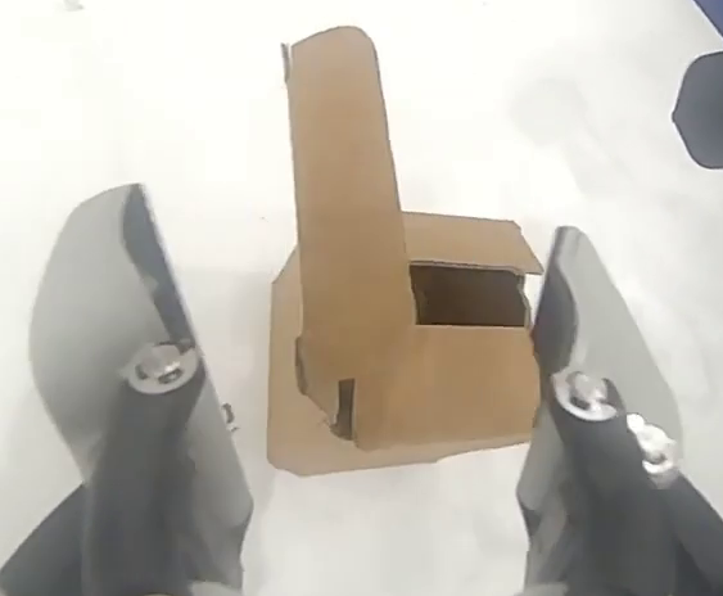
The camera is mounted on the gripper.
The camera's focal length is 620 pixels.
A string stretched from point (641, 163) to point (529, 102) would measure 9cm.
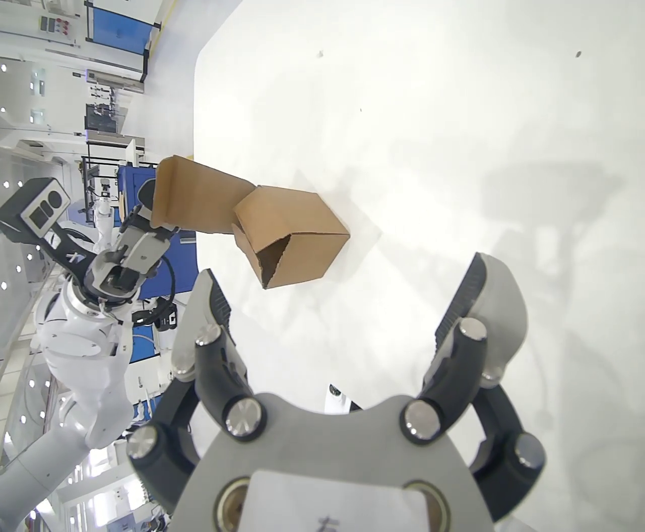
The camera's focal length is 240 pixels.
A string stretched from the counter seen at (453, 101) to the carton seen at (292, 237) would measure 17cm.
